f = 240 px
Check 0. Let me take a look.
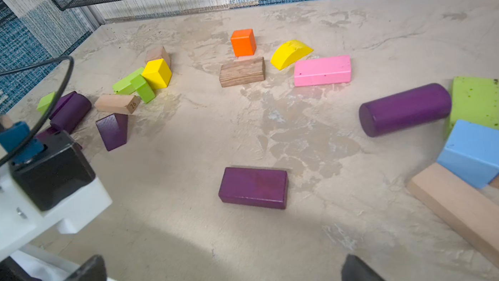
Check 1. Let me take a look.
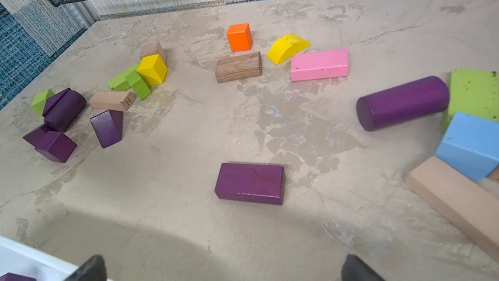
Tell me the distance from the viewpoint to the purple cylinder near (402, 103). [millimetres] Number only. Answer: 199
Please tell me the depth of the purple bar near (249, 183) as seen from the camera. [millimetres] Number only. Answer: 211
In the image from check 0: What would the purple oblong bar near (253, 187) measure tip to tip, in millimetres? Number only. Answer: 60
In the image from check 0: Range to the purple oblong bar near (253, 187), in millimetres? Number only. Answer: 214
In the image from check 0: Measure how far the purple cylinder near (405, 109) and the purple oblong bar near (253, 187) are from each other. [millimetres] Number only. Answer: 141
